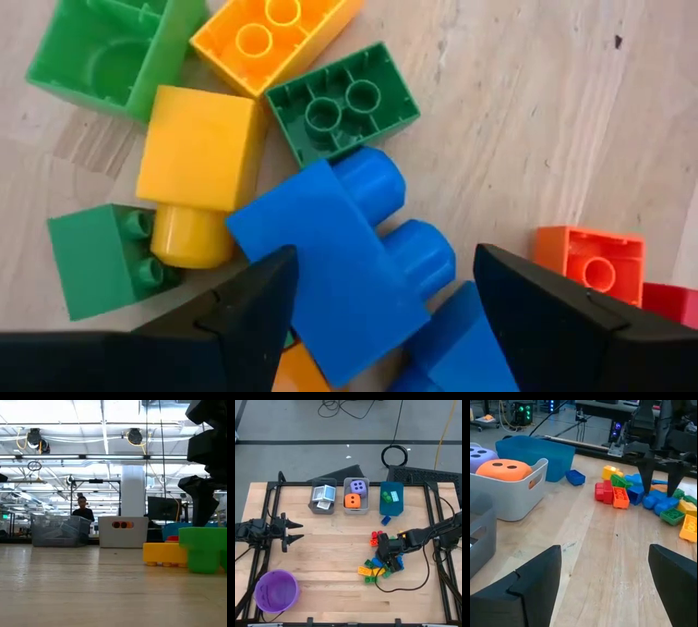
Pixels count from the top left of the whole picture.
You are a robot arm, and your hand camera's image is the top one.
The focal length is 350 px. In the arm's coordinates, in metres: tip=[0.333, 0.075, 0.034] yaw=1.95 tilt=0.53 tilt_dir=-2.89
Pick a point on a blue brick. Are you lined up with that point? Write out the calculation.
Blue brick: pixel (326, 262)
Going straight down, the gripper lands at: (382, 258)
Gap right in the picture ≈ -0.019 m
Gap up in the picture ≈ -0.001 m
Picture right, in the arm's axes = (cos(yaw), sin(yaw)) = (cos(1.95), sin(1.95)) = (-0.370, 0.929)
Picture up, in the arm's axes = (-sin(yaw), cos(yaw)) = (-0.929, -0.370)
Move = gap right × picture right + gap up × picture up = -0.019 × (-0.370, 0.929) + (-0.001) × (-0.929, -0.370) = (0.008, -0.017) m
Target = tip + move = (0.333, 0.075) + (0.008, -0.017) = (0.341, 0.058) m
Length of the move = √(0.008² + (-0.017)²) = 0.019 m
Lined up (within 0.02 m)? 0.019 < 0.02, so yes
